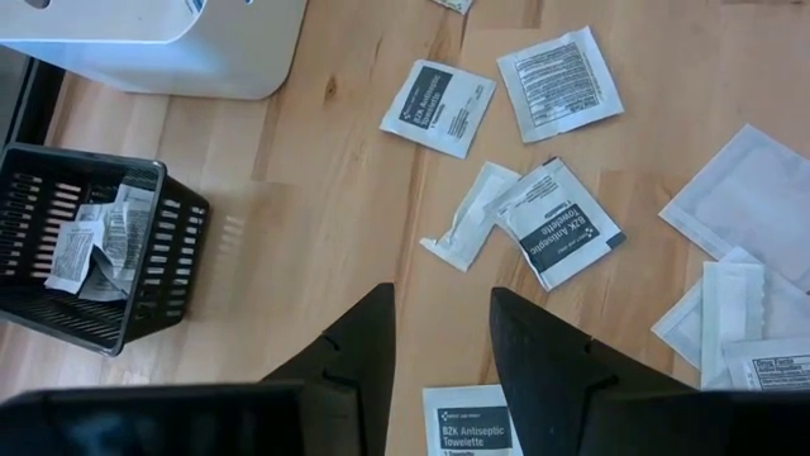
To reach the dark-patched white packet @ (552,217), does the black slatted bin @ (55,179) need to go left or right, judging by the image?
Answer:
right
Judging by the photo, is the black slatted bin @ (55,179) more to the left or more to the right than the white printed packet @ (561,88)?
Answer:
left
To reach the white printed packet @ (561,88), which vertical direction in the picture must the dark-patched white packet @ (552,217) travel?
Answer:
up
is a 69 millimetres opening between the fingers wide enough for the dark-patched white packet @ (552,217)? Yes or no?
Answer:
yes
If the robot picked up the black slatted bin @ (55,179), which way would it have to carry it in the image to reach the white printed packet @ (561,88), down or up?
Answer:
up
